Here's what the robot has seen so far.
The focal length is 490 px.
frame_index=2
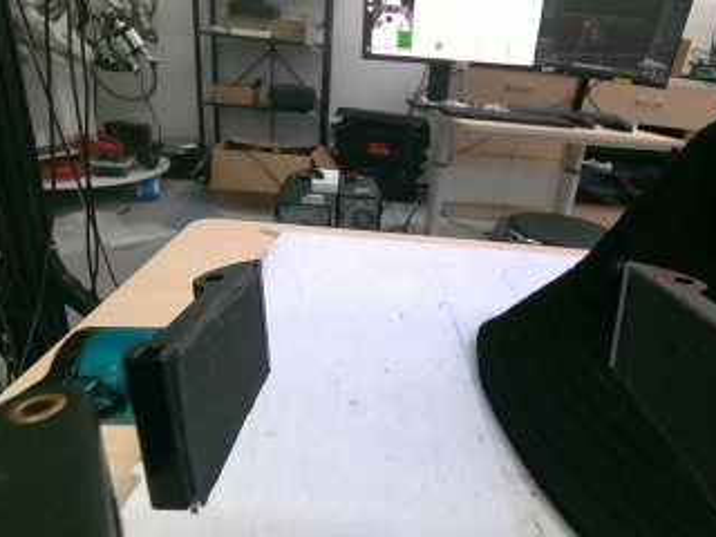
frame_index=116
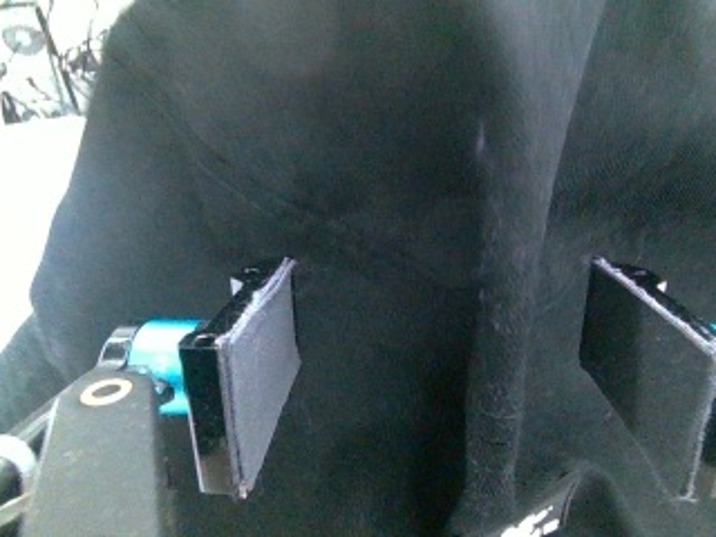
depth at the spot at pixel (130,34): 9.8 cm
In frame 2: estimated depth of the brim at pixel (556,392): 20.8 cm
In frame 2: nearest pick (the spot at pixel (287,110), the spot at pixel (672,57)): the spot at pixel (672,57)
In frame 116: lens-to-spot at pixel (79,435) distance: 5.5 cm
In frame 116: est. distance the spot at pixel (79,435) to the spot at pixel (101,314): 6.5 cm
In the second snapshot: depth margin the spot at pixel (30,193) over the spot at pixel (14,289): 4.7 cm
